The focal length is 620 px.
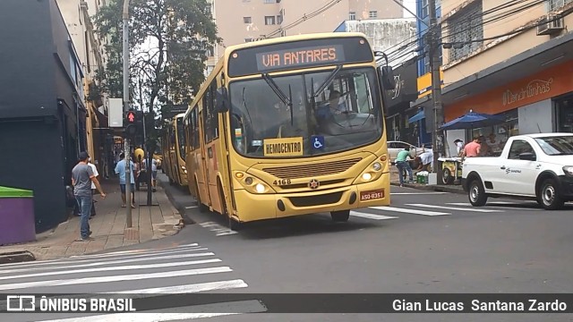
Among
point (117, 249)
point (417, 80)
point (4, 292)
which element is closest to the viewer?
point (4, 292)

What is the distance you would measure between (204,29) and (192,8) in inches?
45.9

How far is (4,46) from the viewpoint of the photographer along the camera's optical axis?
1836 centimetres

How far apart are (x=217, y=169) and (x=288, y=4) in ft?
204

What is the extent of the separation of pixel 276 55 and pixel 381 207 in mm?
6525

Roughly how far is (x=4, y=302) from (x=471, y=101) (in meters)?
24.9

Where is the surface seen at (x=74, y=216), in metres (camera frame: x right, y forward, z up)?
(-6.86, 20.14, -1.78)

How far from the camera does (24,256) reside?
1304cm

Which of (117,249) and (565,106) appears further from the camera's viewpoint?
(565,106)

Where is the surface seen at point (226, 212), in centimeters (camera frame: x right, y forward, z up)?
(-132, 1362, -113)

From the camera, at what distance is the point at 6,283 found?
8547 mm

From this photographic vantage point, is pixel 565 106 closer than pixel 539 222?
No

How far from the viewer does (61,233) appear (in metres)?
16.9

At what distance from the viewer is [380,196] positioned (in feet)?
38.1

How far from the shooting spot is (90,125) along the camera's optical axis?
34.2m

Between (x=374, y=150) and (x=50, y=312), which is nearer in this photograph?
(x=50, y=312)

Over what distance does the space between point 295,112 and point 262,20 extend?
66918 millimetres

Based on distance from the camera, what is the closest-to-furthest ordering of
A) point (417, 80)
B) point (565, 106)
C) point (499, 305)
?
point (499, 305), point (565, 106), point (417, 80)

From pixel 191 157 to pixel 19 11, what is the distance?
268 inches

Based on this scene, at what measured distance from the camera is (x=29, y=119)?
59.6 feet

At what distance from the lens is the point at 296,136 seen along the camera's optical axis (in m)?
11.2

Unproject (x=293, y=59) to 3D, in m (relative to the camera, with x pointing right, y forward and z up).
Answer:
(0.13, 11.59, 1.89)

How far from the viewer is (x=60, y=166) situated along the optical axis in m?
18.4
